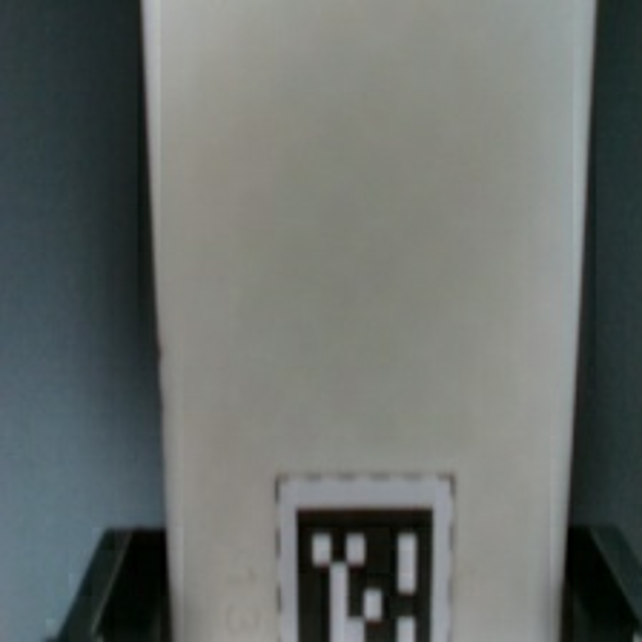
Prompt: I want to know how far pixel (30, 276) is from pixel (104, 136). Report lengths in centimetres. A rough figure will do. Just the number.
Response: 2

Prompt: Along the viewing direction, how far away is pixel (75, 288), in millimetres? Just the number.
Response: 93

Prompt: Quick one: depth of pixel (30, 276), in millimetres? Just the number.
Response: 93

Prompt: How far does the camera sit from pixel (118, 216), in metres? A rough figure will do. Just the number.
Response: 0.09

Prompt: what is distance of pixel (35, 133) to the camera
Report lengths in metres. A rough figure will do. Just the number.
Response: 0.09

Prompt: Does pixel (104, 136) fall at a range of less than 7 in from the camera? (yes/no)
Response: Yes

